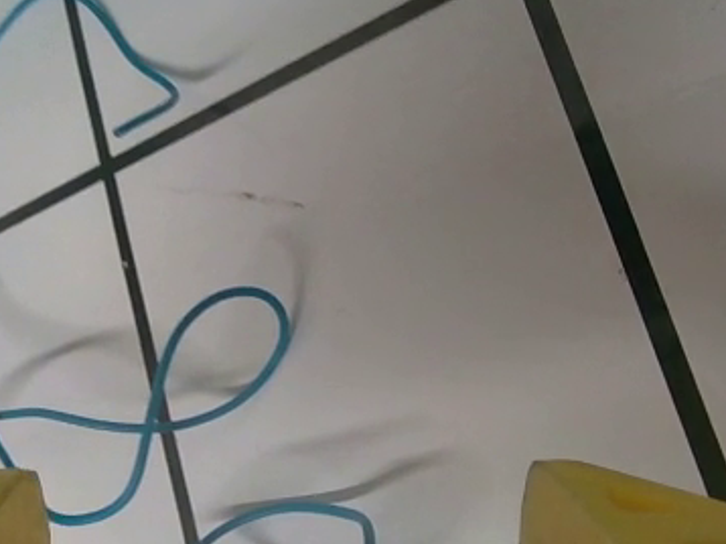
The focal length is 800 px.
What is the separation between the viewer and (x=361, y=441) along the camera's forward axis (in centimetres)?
15.0

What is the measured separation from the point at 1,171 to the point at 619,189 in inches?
5.80

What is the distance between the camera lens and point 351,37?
150 mm

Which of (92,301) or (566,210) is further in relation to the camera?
(92,301)

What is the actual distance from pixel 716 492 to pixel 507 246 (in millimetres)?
47

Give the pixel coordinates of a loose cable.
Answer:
(155, 425)

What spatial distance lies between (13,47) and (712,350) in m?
0.170

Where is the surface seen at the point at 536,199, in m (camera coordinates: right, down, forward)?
(0.028, -0.012, 0.135)

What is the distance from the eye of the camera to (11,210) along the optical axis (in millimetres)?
192

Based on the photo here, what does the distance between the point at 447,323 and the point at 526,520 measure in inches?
1.95

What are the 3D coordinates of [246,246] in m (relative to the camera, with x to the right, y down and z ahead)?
(-0.024, -0.005, 0.161)

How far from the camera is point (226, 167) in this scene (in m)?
0.163

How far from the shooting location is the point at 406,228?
0.477 feet

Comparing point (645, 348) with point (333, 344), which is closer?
point (645, 348)

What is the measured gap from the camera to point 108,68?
17.7 centimetres

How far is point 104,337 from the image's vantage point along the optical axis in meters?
0.178

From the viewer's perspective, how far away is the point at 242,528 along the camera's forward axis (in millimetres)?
162
